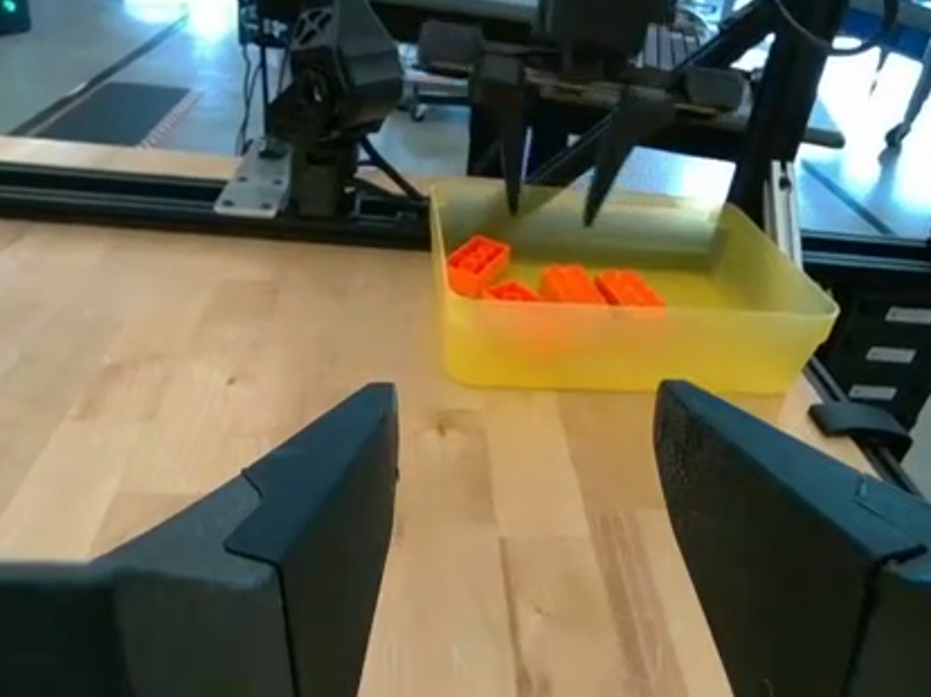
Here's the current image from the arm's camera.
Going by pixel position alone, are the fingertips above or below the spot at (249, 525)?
above
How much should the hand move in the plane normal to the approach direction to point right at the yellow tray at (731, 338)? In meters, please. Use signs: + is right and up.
+0.160, -0.121
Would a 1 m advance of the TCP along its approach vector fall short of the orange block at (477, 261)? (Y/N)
N
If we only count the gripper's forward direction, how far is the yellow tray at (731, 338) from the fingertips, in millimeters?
319
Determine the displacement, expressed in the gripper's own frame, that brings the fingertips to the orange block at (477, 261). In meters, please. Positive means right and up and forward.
+0.005, -0.106, +0.429
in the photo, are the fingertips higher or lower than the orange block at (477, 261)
lower
